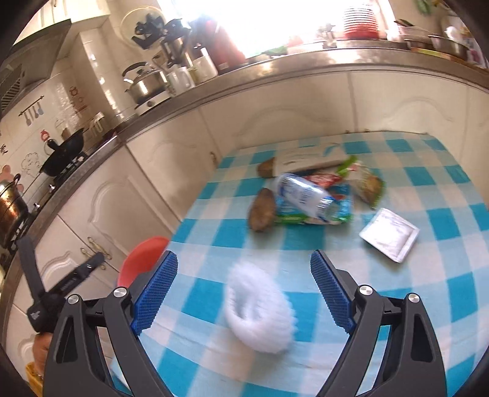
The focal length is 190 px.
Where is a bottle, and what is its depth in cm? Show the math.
Pixel: (311, 199)
Edge pixels: (299, 209), (314, 183)
Apparent span = √((314 − 299)² + (209 − 183)²) = 30 px
Real span ≈ 3.7 cm
Distance = focal length × real span ÷ apparent span = 190 × 3.7 ÷ 30 = 23.4 cm
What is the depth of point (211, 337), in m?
0.173
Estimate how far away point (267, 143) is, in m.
0.499
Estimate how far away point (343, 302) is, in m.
0.067
